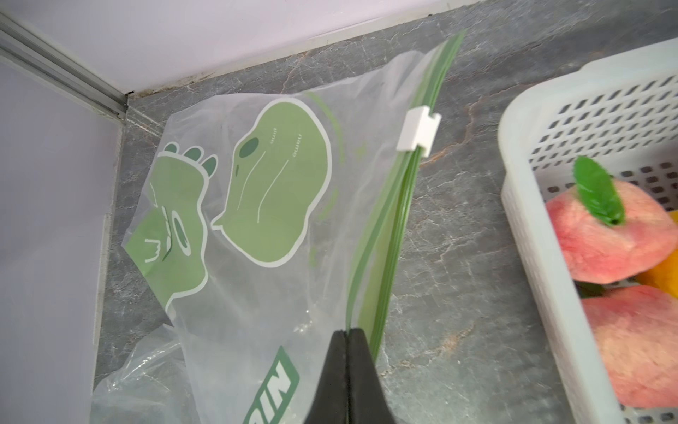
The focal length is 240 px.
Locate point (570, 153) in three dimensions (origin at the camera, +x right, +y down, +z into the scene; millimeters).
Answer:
(204, -47, 213)

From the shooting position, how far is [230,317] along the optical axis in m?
0.268

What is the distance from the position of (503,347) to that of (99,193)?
57.9 cm

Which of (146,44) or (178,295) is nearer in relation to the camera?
(178,295)

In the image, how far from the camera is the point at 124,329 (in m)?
0.295

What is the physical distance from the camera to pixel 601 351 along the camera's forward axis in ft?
0.506

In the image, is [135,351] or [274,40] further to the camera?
[274,40]

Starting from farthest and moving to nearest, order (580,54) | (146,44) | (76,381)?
(146,44) > (76,381) > (580,54)

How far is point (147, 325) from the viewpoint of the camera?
0.290m

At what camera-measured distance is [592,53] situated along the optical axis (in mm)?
261

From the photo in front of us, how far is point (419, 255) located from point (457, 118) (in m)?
0.153

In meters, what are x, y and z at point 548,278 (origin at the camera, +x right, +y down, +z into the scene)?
(0.112, 0.036, 0.129)

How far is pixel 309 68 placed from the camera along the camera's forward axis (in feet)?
1.080

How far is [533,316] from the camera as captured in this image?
217 mm

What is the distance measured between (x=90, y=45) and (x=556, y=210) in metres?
0.596

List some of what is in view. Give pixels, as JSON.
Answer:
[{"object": "green-printed zip-top bag", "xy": [274, 191]}]

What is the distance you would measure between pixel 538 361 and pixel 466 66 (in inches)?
11.72

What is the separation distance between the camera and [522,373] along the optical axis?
0.210 metres
